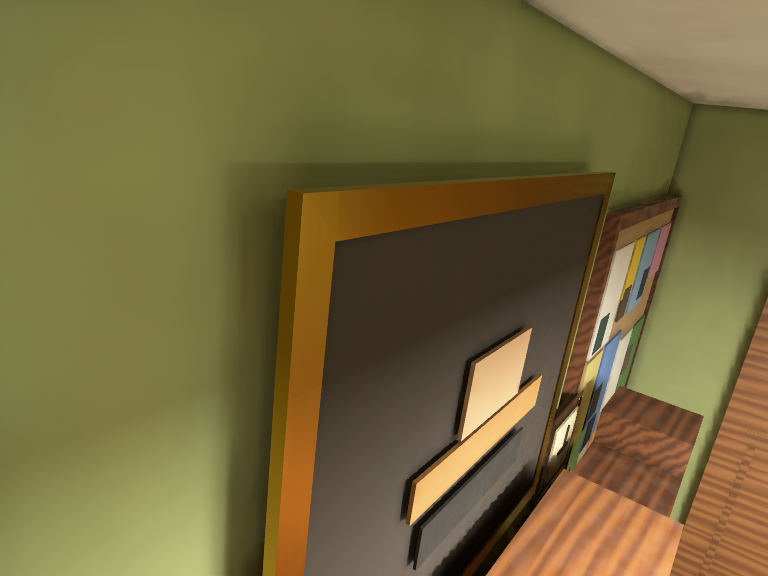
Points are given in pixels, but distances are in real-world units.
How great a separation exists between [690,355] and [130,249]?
9.037 ft

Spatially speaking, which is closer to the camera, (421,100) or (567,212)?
(421,100)

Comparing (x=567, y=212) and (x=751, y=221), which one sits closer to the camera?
(x=567, y=212)

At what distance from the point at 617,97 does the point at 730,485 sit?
2035 mm

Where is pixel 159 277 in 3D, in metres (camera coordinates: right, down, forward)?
(-0.196, -0.009, 0.471)

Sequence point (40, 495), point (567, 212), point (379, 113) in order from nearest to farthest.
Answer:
point (40, 495)
point (379, 113)
point (567, 212)

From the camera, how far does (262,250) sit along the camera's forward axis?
560 millimetres

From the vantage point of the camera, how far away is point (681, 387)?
2.65m

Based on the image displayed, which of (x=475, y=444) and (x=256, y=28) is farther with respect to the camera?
(x=475, y=444)

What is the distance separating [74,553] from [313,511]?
0.26 metres

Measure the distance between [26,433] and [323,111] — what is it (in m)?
0.40

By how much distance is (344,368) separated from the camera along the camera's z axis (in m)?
0.62

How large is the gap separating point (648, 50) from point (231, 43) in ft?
3.47

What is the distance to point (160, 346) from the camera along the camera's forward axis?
492mm

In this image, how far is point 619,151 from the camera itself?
5.280 feet

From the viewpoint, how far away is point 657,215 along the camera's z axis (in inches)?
81.97

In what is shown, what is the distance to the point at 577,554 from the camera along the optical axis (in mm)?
1103

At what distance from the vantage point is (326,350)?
58.0 cm

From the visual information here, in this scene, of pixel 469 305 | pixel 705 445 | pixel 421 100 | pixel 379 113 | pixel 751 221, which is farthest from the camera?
pixel 705 445

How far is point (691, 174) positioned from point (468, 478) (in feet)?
6.69

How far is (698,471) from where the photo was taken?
8.764ft

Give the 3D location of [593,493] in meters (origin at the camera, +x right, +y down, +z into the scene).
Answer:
(0.503, 0.493, 1.297)

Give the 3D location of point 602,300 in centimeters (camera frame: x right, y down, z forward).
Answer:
(70.1, 4.0, 173.4)
